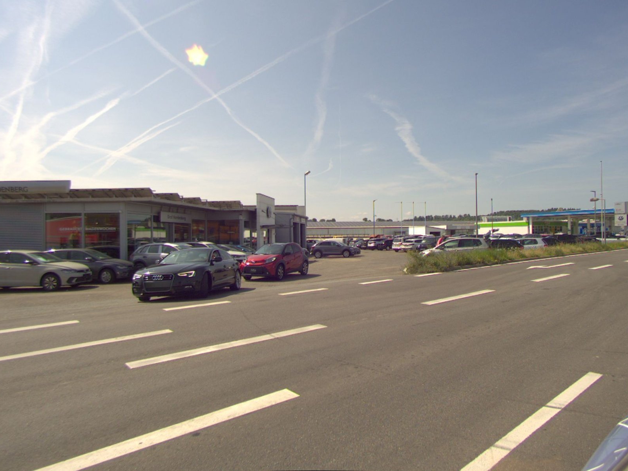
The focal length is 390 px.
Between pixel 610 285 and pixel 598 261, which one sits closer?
pixel 610 285

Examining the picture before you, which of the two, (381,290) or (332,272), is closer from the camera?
(381,290)

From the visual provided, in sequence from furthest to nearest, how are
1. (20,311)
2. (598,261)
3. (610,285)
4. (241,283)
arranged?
(598,261)
(241,283)
(610,285)
(20,311)

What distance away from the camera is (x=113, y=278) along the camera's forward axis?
16340mm

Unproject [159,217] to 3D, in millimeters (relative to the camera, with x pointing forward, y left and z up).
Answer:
(21737, 8547, 988)

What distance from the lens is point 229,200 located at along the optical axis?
2969 centimetres

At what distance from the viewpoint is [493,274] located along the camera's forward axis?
13584 millimetres

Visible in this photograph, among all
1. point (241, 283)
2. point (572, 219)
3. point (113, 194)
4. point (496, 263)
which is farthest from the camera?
point (572, 219)

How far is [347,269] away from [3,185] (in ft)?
56.5

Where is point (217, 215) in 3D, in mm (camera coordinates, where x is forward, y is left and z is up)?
(28058, 6952, 1399)

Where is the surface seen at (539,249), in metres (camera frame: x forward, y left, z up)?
(22.70, -13.20, -0.79)

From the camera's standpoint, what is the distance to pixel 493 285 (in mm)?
10981

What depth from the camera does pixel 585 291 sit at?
9.86 m

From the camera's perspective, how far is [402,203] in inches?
2796

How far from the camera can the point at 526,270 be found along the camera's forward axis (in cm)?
1497

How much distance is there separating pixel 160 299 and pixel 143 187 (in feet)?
41.7

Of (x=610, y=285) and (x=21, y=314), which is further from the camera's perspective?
(x=610, y=285)

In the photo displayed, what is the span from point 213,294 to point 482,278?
8.39 meters

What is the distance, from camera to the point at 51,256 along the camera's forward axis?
1541cm

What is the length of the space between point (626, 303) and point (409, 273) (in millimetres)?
7726

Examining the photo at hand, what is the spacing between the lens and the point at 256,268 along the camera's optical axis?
15782 millimetres

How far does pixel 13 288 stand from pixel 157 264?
29.6 feet

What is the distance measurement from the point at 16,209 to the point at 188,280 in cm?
1424
